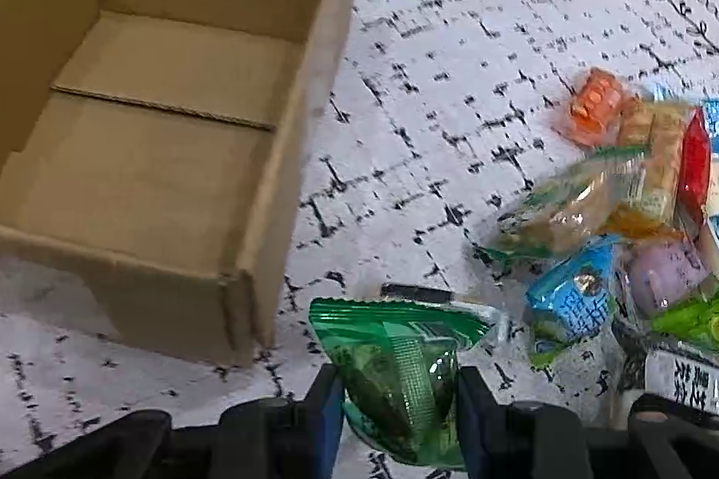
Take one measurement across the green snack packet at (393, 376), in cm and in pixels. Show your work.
True span: about 3.6 cm
Opposite edges: (385, 451), (403, 300)
Span in the image = sqrt((403 - 385)^2 + (451 - 300)^2) = 152 px
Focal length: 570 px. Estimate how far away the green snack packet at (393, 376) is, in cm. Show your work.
Distance from the camera = focal length * true span / span in the image = 570 * 3.6 / 152 = 13.5 cm
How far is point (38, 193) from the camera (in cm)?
23.2
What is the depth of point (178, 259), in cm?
23.3
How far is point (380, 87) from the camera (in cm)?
30.5
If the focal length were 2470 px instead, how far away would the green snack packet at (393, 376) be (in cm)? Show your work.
Distance from the camera = focal length * true span / span in the image = 2470 * 3.6 / 152 = 58.5 cm
